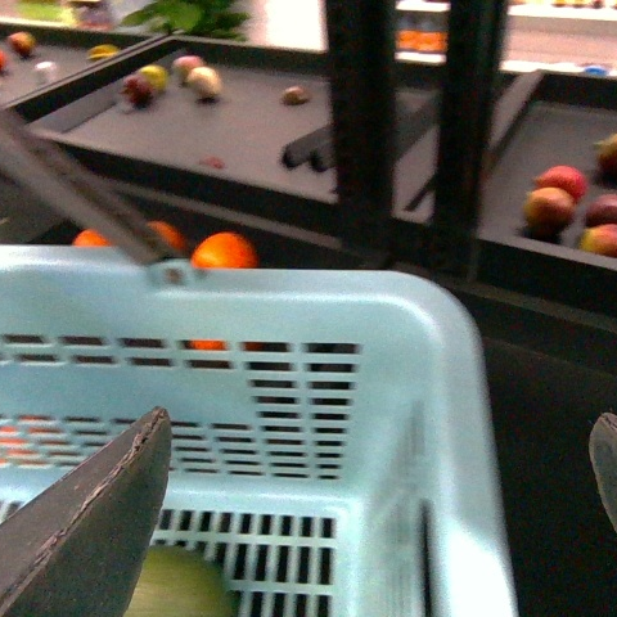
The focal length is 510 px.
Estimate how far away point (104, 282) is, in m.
0.221
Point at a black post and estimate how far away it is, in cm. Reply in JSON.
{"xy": [359, 25], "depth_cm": 58.1}
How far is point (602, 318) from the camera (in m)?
0.621
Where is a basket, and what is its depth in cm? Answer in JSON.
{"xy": [333, 476], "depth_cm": 33.3}
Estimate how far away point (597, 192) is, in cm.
91.8
